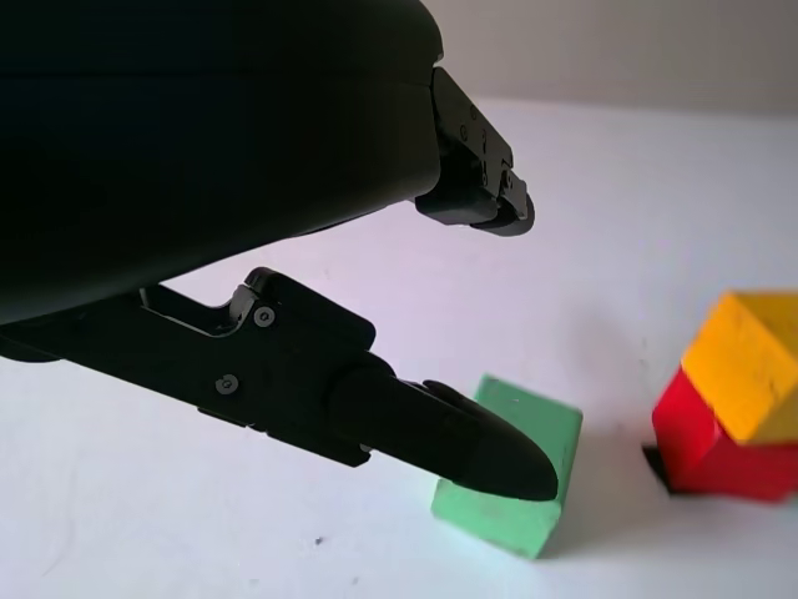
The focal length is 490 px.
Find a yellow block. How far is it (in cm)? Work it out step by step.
Location: (741, 361)
Edges: (740, 293), (740, 442)
Size in the image = 442 − 293 = 149 px
True size ≈ 6.0 cm
Distance = focal length × true size ÷ size in the image = 490 × 6.0 ÷ 149 = 19.7 cm
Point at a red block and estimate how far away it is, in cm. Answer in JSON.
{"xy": [705, 462], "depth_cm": 21.8}
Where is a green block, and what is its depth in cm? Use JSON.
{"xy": [516, 524], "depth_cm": 18.8}
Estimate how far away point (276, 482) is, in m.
0.224
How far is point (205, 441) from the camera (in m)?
0.236
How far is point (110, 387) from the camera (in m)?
0.256
